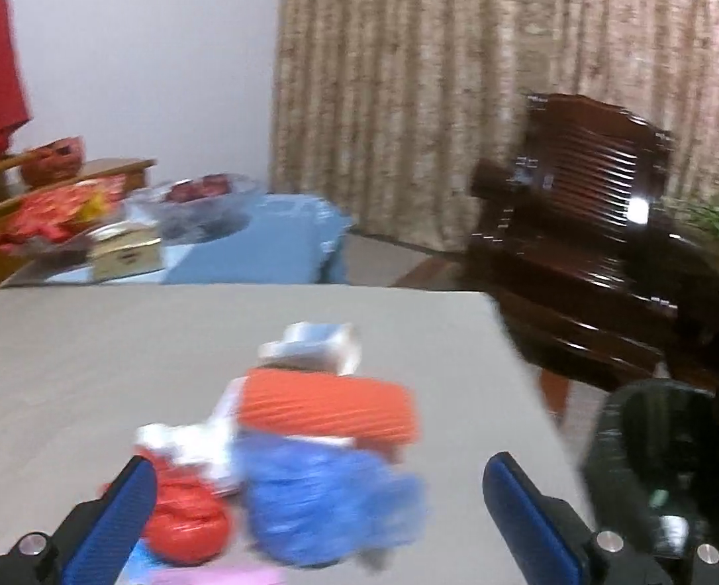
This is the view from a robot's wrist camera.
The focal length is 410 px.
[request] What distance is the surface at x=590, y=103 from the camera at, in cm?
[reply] 147.5 cm
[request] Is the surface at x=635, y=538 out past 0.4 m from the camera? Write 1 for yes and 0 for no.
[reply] 0
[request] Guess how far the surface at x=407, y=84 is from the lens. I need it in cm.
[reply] 199.7 cm
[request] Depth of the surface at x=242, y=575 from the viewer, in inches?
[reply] 6.9 in
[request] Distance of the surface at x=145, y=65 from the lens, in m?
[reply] 1.503 m
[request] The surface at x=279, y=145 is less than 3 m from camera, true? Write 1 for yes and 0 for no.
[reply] 1
